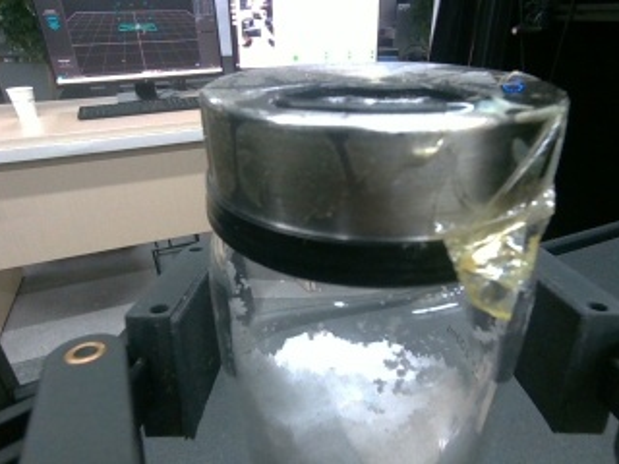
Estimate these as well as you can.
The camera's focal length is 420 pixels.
### Who's closer to the camera, the surface at x=368, y=37 or the surface at x=560, y=368?
surface at x=560, y=368

### What's the depth to the surface at x=432, y=327 in centimetres? Just the number.
6.4

### In terms of distance from the camera, by what margin does the surface at x=248, y=57 exceed the surface at x=337, y=304 in centimetres? Just the number.
177.3

### Estimate depth: the surface at x=242, y=47. Give it in centimetres. Just the number.
181.4

### Checking: how far is the surface at x=335, y=298 from my camera right now in centimetres? Just the number.
6.3

